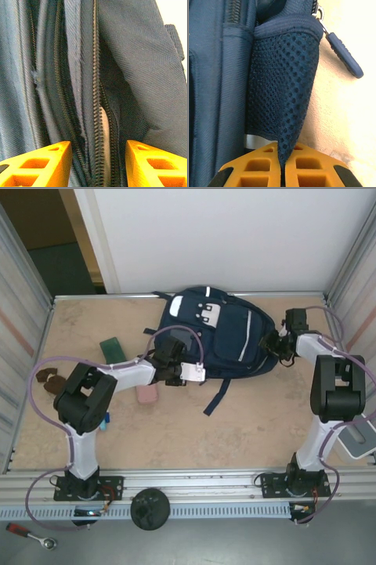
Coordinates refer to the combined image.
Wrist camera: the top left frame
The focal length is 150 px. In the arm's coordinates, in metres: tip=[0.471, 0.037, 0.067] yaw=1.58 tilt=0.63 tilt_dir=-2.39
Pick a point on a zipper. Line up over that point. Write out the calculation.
Zipper: pixel (98, 113)
Going straight down, the gripper lands at: (101, 151)
Gap right in the picture ≈ 0.005 m
Gap up in the picture ≈ 0.026 m
Picture right, in the arm's axes = (cos(yaw), sin(yaw)) = (cos(1.58), sin(1.58)) = (-0.009, 1.000)
Picture up, in the arm's axes = (-sin(yaw), cos(yaw)) = (-1.000, -0.009)
Move = gap right · picture right + gap up · picture up = 0.005 · (-0.009, 1.000) + 0.026 · (-1.000, -0.009) = (-0.026, 0.005) m
New position = tip + move = (0.471, 0.037) + (-0.026, 0.005) = (0.445, 0.042) m
Distance to move = √((-0.026)² + 0.005²) = 0.026 m
Lined up to begin with (within 0.02 m)? 0.026 ≥ 0.02, so no
